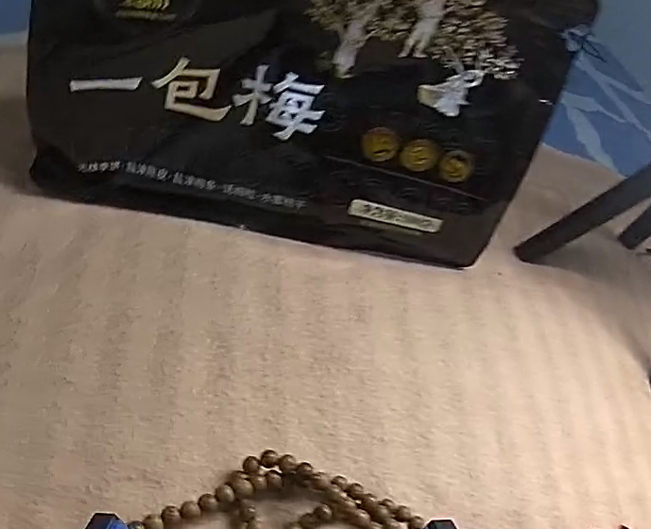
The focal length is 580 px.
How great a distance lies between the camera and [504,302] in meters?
0.308

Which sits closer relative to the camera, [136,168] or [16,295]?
[16,295]

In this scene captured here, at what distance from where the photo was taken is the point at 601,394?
290 mm

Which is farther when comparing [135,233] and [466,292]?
[466,292]

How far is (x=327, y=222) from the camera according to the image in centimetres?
28.4

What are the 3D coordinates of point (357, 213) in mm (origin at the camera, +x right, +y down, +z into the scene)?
(16, -25, 283)

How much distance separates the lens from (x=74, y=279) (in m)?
0.228

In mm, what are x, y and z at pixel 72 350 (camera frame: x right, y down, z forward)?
(-96, 31, 206)

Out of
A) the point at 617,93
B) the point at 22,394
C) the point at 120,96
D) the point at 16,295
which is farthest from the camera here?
the point at 617,93

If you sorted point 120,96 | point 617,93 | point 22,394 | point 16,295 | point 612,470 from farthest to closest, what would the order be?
point 617,93 → point 612,470 → point 120,96 → point 16,295 → point 22,394

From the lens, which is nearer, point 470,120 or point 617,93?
point 470,120

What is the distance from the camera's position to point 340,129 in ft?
0.854

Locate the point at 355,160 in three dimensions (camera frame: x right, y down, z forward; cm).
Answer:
(1.4, -4.9, 26.8)

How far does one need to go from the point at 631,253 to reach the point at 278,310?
30.0 cm

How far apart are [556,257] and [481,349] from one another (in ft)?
0.391

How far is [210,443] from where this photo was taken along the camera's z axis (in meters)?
0.200

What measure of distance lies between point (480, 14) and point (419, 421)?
0.585 feet

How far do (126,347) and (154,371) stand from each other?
0.052ft

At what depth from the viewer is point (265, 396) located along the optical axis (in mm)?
221

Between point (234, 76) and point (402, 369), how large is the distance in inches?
5.81

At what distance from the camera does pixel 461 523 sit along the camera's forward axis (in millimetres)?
211

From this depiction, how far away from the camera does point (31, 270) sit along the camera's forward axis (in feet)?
0.733

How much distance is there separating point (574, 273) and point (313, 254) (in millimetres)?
183
